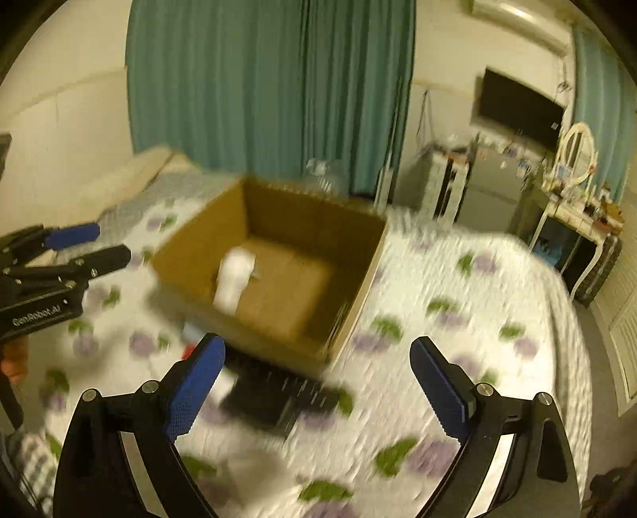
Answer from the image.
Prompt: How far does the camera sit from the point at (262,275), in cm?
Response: The depth is 35.3 centimetres.

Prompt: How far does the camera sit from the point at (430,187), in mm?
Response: 1463 millimetres.

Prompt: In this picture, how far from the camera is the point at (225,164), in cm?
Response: Roughly 136.1 centimetres.

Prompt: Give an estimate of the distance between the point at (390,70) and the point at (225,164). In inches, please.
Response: It's about 59.4 inches.

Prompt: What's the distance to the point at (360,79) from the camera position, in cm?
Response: Somewhere near 159.7 centimetres.

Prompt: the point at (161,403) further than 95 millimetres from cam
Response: no

